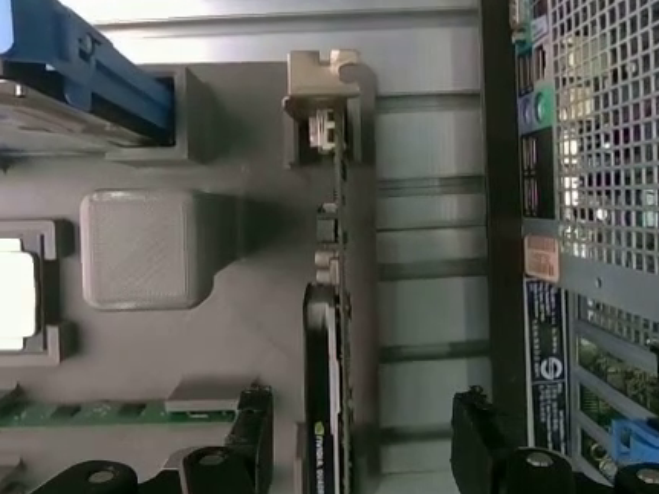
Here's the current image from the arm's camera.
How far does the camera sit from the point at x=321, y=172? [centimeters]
approximately 27.9 cm
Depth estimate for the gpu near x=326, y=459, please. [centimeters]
approximately 21.0 cm
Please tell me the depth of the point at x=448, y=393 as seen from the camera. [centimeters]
approximately 29.3 cm
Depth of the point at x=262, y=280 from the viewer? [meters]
approximately 0.283 m
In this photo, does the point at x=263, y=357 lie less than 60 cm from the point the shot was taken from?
yep
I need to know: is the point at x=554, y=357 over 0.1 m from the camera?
yep
